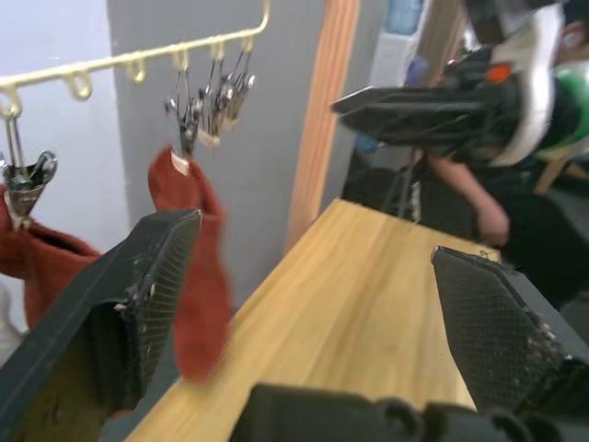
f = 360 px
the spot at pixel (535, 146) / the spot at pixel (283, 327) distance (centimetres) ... 30.4
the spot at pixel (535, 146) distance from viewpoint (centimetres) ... 21.7
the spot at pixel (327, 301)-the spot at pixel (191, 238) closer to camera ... spot at pixel (191, 238)
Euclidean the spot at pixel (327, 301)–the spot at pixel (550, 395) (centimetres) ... 40.6
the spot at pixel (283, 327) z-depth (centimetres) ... 41.6
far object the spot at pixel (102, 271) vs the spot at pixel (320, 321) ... spot at pixel (320, 321)
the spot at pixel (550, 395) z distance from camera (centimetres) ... 6.0
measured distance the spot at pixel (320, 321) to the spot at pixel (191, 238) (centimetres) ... 35.8
